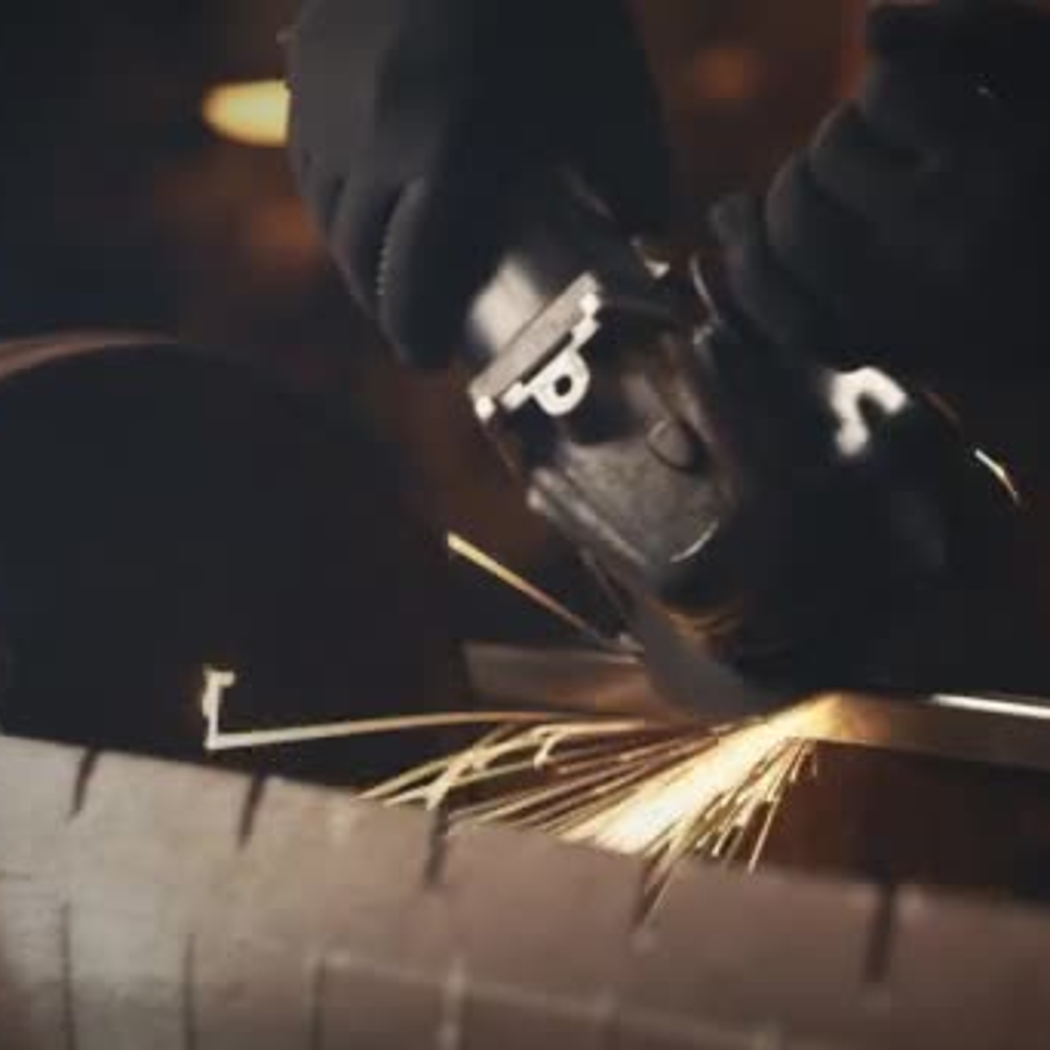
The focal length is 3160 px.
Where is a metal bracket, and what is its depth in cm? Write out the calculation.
Location: (544, 357)
Edge pixels: (486, 422), (606, 290)
Span in the image = sqrt((606 - 486)**2 + (422 - 290)**2) = 178 px
True span ~ 6.7 cm
Distance = focal length * true span / span in the image = 3160 * 6.7 / 178 = 118.9 cm
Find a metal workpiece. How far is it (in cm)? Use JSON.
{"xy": [953, 726], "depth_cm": 131.8}
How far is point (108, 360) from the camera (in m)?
1.266
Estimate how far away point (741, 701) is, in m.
1.257
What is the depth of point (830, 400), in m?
1.178
